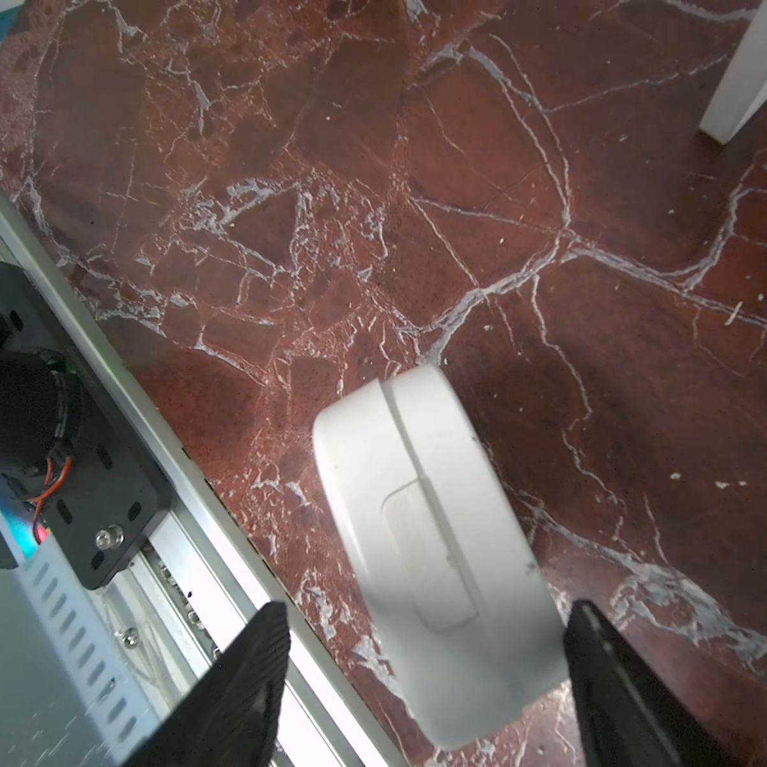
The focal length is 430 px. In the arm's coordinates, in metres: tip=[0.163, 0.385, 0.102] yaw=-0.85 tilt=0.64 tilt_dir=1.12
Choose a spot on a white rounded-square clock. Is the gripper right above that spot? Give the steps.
White rounded-square clock: at (431, 505)
Going straight down, the gripper lands at: (426, 623)
Gap right in the picture ≈ 0.001 m
Gap up in the picture ≈ 0.023 m
Picture right, in the arm's axes = (cos(yaw), sin(yaw)) = (cos(-0.85), sin(-0.85)) = (0.660, -0.751)
Picture up, in the arm's axes = (-sin(yaw), cos(yaw)) = (0.751, 0.660)
Move = gap right × picture right + gap up × picture up = 0.001 × (0.660, -0.751) + 0.023 × (0.751, 0.660) = (0.018, 0.014) m
New position = tip + move = (0.163, 0.385) + (0.018, 0.014) = (0.181, 0.399) m
Length of the move = √(0.018² + 0.014²) = 0.023 m
Lined up (within 0.02 m)? 0.023 ≥ 0.02, so no
